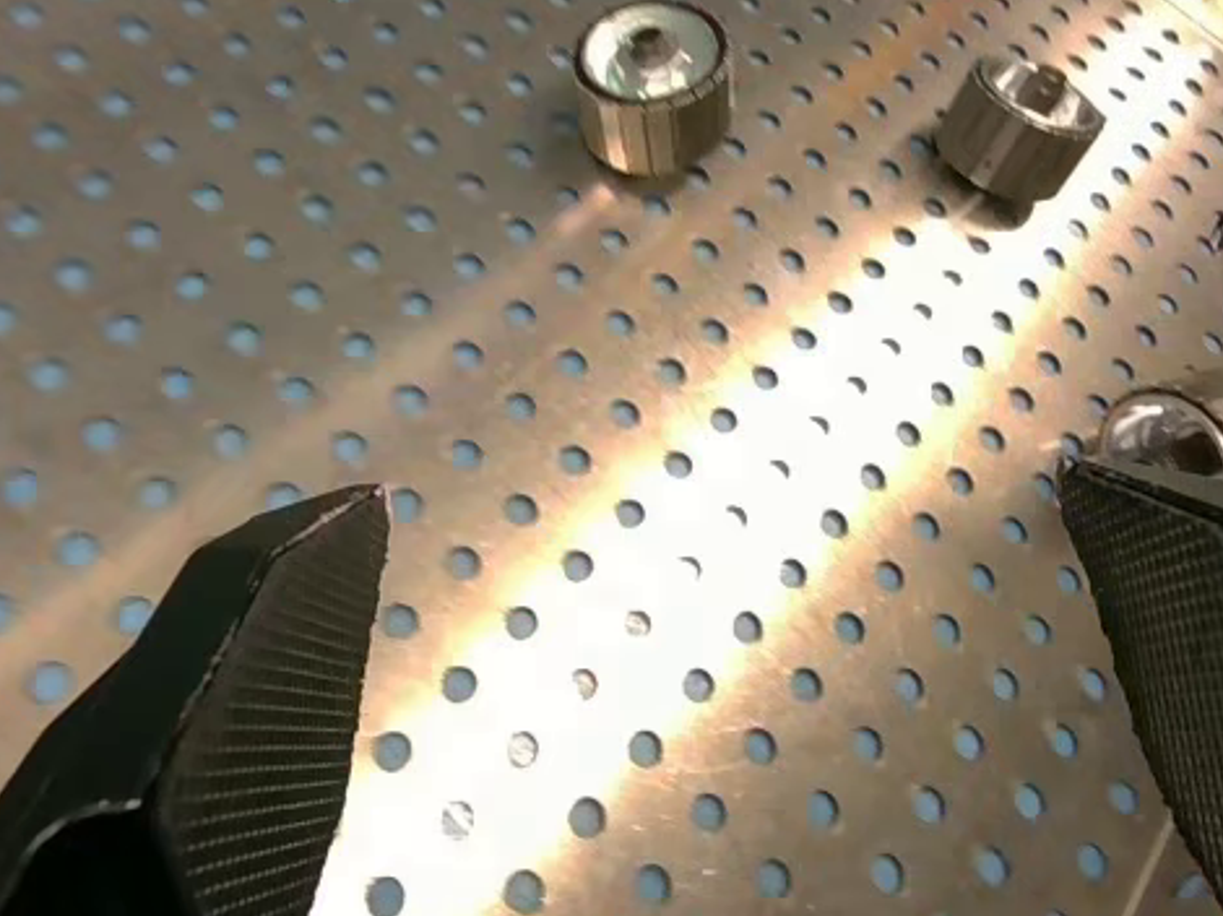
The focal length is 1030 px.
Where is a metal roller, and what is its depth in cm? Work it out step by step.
Position in the image: (651, 63)
Endpoints: (653, 1), (653, 175)
Size in pixels = 175 - 1 = 174 px
Real size ≈ 4.8 cm
Distance from the camera = focal length × real size / size in pixels = 1030 × 4.8 / 174 = 28.4 cm
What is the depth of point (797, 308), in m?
0.287
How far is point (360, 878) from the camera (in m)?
0.200
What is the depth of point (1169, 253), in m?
0.322
